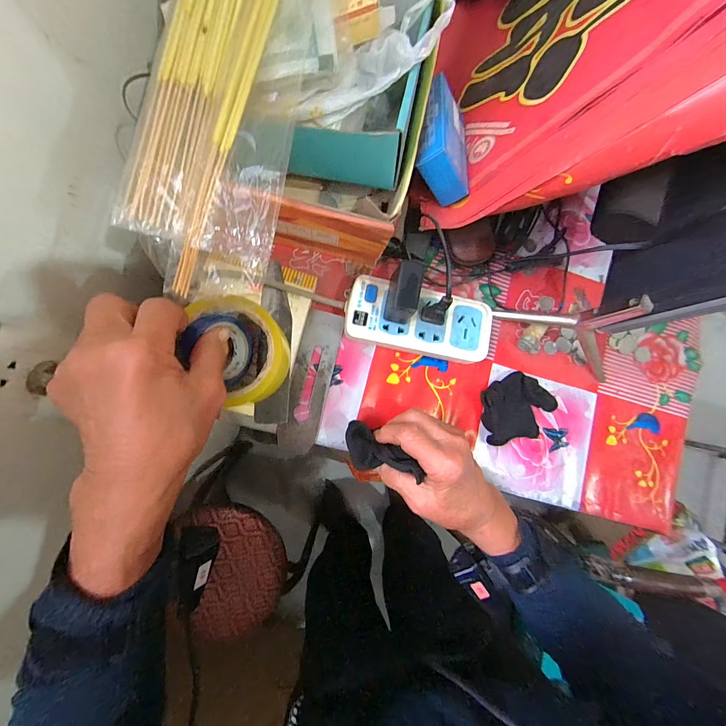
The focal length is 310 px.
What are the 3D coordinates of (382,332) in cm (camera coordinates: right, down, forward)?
(2.2, -3.4, 34.8)

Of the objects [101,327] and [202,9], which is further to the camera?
[202,9]

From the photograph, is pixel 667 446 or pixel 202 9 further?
pixel 667 446

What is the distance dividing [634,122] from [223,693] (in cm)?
104.2

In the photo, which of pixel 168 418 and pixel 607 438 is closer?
pixel 168 418

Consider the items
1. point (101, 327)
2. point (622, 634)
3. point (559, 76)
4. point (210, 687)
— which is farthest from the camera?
point (210, 687)

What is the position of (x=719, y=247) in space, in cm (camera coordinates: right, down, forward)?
(28.4, -9.2, 24.9)

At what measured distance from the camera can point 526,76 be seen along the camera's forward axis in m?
0.32

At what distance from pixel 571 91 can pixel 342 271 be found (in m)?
0.26

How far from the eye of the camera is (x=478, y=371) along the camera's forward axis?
392 mm

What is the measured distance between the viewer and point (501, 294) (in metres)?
0.41

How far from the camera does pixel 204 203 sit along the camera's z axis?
0.23 metres

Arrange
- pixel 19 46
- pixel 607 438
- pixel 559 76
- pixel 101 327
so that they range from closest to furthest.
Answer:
pixel 101 327 → pixel 19 46 → pixel 559 76 → pixel 607 438

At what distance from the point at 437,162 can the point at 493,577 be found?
0.44 m

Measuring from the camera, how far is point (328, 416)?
363mm

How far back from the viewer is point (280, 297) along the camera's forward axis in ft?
1.13

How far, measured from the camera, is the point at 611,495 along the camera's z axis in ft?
1.31

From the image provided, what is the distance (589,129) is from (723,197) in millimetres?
114

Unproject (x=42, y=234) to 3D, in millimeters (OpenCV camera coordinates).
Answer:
(-287, -115, 280)

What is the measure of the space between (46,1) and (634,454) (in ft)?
2.39

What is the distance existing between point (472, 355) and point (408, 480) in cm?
15.6

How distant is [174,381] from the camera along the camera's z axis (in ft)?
0.67

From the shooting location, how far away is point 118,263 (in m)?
0.37
